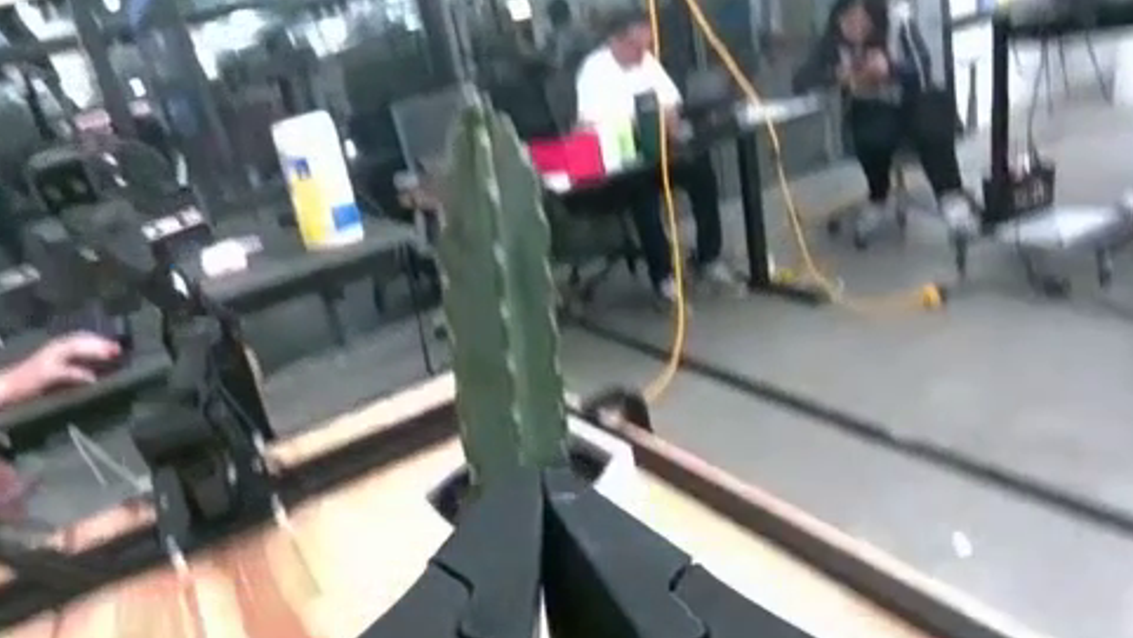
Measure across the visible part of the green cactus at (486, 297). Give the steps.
Actual size ≈ 6.1 cm
Endpoints: (444, 301), (554, 291)
Size in pixels = √((554 - 444)² + (301 - 291)²) = 110 px
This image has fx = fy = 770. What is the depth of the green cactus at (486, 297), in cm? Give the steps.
Depth = focal length · actual size / size in pixels = 770 · 6.1 / 110 = 42.7 cm
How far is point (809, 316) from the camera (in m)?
3.140
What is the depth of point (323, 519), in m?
0.772
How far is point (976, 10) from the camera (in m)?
2.890
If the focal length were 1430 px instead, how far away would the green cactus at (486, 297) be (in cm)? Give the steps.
Depth = focal length · actual size / size in pixels = 1430 · 6.1 / 110 = 79.3 cm
